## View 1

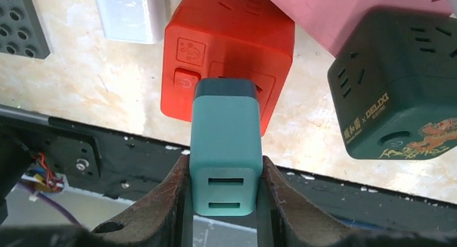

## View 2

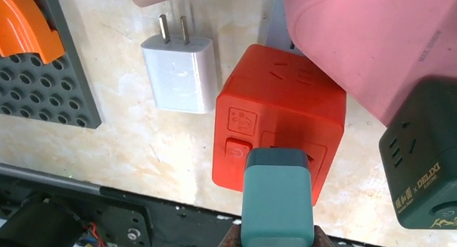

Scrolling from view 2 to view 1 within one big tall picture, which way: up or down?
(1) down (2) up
(1)
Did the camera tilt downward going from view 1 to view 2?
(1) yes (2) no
(2)
